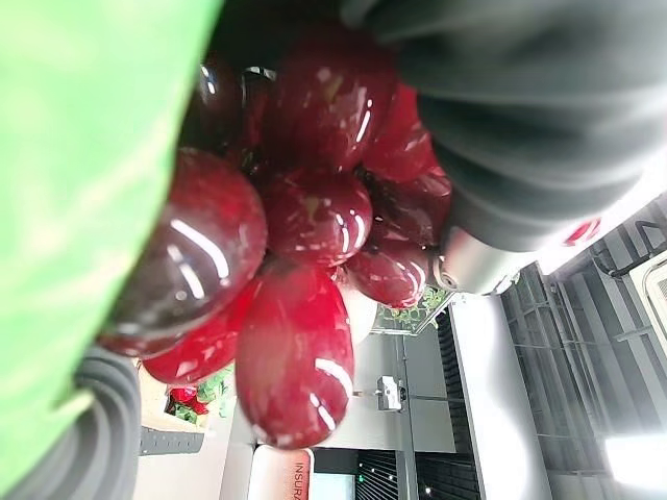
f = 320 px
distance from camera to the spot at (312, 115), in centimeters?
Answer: 6.5 cm.
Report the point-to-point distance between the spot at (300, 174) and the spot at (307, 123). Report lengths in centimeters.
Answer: 1.0 cm.
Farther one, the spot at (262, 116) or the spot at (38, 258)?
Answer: The spot at (262, 116).
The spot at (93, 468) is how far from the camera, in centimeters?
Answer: 6.7 cm.
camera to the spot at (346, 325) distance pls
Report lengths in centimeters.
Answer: 7.4 cm.
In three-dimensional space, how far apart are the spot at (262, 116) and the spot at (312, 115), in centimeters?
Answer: 1.5 cm.
